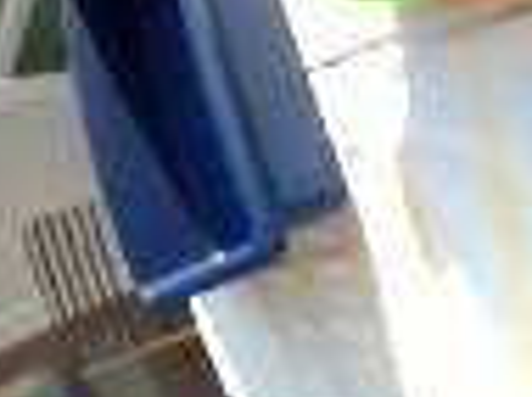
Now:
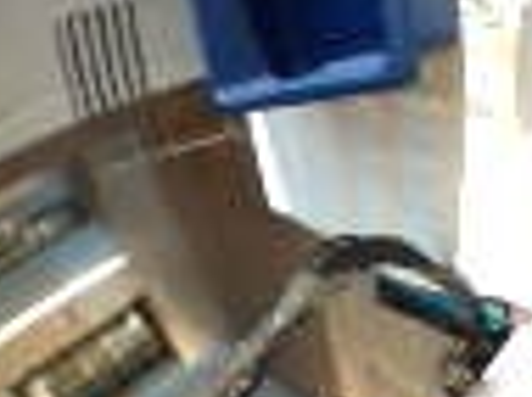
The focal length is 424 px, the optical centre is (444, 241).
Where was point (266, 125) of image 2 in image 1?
[208, 316]
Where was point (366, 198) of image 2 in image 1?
[311, 374]
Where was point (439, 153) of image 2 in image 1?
[363, 317]
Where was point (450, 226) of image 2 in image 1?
[396, 390]
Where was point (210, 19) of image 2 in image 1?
[123, 220]
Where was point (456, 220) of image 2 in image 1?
[399, 383]
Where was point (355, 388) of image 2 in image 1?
out of view
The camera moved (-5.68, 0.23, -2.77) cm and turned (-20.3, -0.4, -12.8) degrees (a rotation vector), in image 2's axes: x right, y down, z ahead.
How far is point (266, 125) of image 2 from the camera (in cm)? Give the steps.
Same point in image 1: (208, 316)
Lens distortion: too large to triangulate
Estimated depth: about 49.3 cm
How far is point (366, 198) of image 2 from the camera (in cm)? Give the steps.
Same point in image 1: (311, 374)
Lens distortion: too large to triangulate
Estimated depth: about 44.4 cm
